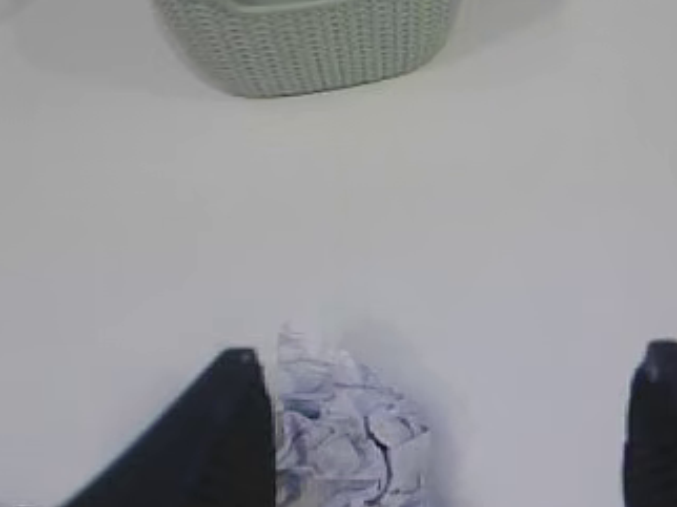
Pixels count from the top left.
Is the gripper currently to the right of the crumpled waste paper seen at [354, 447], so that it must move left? Yes.
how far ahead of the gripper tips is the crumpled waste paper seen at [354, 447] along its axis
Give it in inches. 7.5 inches.
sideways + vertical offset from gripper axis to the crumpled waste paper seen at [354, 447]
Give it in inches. Left 1.1 inches, down 6.7 inches.
